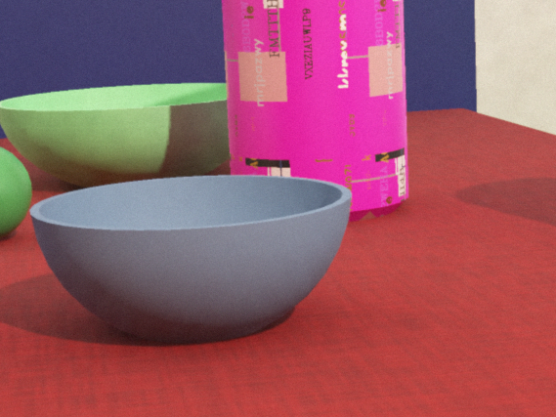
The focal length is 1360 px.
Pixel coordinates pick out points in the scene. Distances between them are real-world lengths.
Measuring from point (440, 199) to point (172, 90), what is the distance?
0.796 ft

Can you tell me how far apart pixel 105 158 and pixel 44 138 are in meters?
0.035

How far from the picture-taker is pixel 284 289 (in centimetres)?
42.6

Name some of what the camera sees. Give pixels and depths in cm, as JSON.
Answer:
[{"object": "bowl", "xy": [192, 262], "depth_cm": 40.6}]

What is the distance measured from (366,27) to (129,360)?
0.834 feet

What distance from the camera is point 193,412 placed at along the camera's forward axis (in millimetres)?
369

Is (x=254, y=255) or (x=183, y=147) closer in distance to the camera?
(x=254, y=255)

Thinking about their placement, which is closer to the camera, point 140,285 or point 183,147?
point 140,285

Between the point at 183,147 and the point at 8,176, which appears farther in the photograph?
the point at 183,147

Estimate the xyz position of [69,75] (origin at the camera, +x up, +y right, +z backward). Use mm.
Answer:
(104, -163, -1057)

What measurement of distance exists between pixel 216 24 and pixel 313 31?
18.33 inches

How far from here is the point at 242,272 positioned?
41.2 cm

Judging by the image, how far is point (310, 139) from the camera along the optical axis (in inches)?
24.55

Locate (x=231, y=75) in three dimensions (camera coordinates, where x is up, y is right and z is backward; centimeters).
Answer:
(6.3, -2.2, -64.5)

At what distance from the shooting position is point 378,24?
62.6 cm

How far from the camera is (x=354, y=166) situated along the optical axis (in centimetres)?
62.8

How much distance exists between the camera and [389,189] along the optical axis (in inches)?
25.26

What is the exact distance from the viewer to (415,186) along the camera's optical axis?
734mm
